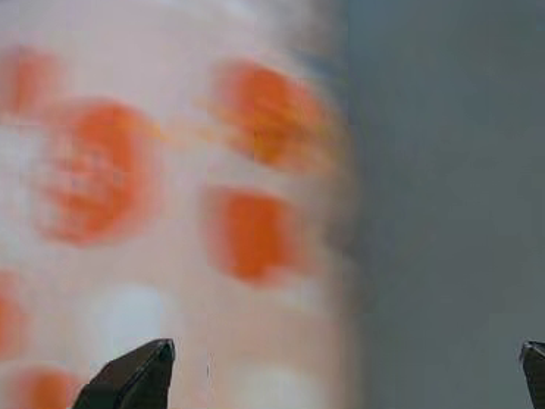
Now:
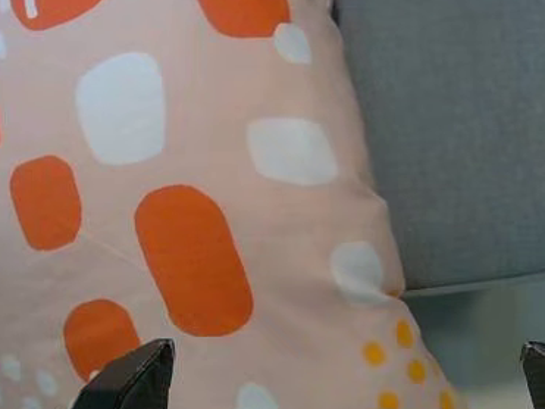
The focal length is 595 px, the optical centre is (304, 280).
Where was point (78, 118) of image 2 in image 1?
hidden
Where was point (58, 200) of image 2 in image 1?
out of view
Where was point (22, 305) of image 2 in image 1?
out of view
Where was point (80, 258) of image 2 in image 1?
out of view
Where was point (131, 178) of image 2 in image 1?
out of view
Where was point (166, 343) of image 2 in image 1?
on the gripper
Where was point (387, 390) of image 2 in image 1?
out of view
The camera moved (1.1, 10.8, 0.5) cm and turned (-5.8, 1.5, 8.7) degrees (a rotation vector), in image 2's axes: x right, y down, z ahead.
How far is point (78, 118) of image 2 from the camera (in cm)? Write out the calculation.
In image 1: hidden, so can't triangulate
Depth by eye ≈ 28.9 cm
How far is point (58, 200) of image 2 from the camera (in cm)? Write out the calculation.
In image 1: out of view, so can't triangulate
Depth by eye ≈ 29.0 cm
